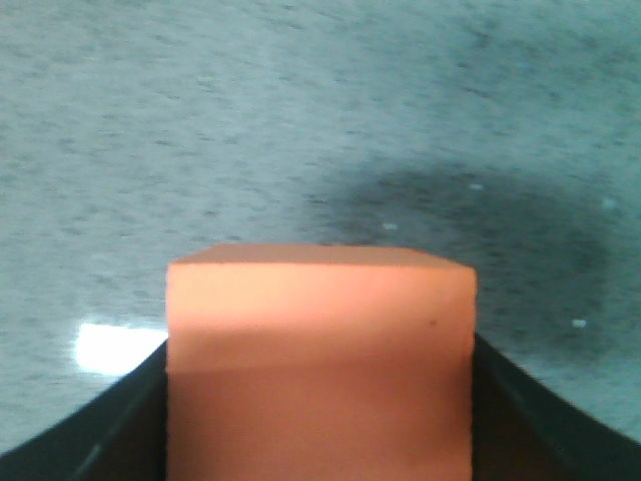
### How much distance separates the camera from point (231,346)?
roughly 9.3 centimeters

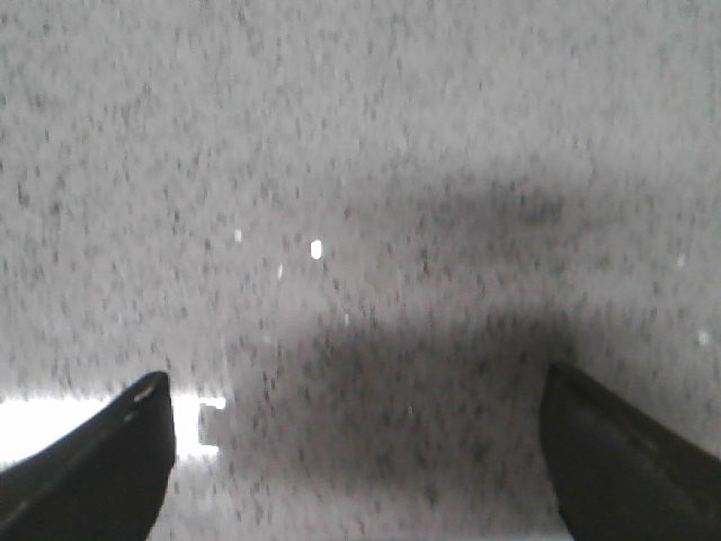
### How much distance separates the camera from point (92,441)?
roughly 8.5 centimeters

